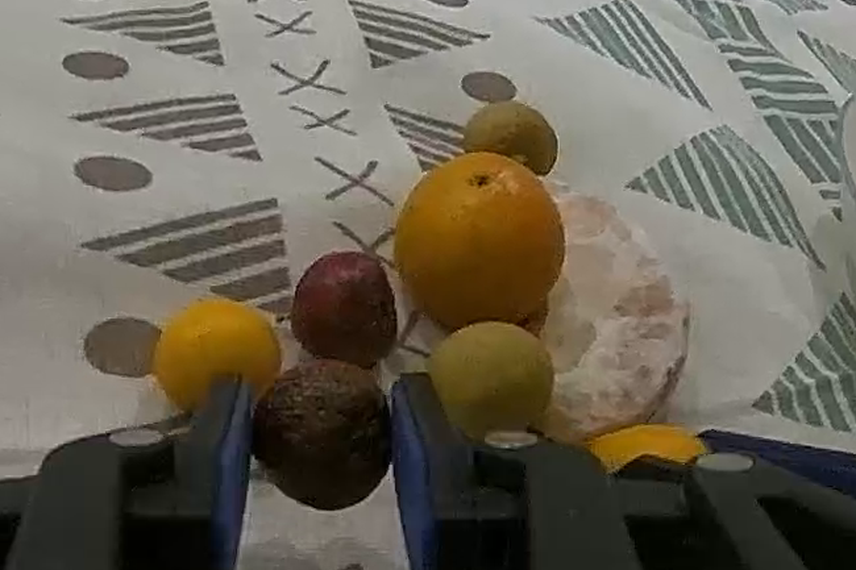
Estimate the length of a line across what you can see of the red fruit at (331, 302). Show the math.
Physical size ≈ 2.3 cm
Opposite edges: (294, 295), (397, 317)
Size in pixels = √((397 − 294)² + (317 − 295)²) = 105 px
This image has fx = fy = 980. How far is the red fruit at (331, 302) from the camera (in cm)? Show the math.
Distance from the camera = focal length × physical size ÷ size in pixels = 980 × 2.3 ÷ 105 = 21.5 cm
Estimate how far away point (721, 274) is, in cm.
28.0
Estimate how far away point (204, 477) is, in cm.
10.3
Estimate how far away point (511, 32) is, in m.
0.339
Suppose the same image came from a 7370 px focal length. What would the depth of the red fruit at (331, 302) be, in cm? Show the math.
Distance from the camera = focal length × physical size ÷ size in pixels = 7370 × 2.3 ÷ 105 = 161.4 cm
